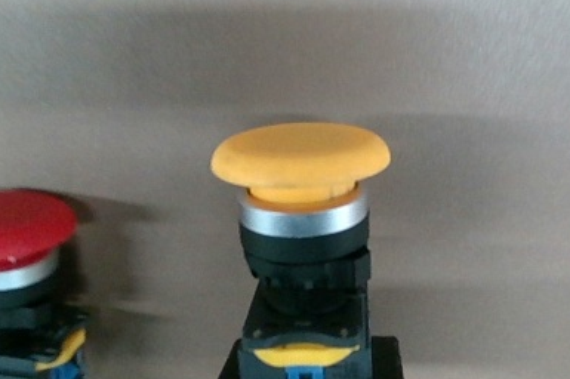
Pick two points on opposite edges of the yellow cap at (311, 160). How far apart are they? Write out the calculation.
Physical size ≈ 4.2 cm
Endpoints: (212, 156), (388, 164)
Apparent size = sqrt((388 - 212)^2 + (164 - 156)^2) = 176 px
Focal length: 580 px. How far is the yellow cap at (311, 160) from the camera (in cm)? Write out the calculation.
Depth = focal length * physical size / apparent size = 580 * 4.2 / 176 = 13.8 cm
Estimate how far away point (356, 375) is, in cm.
12.8
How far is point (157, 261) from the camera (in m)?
0.18
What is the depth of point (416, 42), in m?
0.17
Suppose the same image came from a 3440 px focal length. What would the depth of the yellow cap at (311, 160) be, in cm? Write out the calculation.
Depth = focal length * physical size / apparent size = 3440 * 4.2 / 176 = 82.1 cm
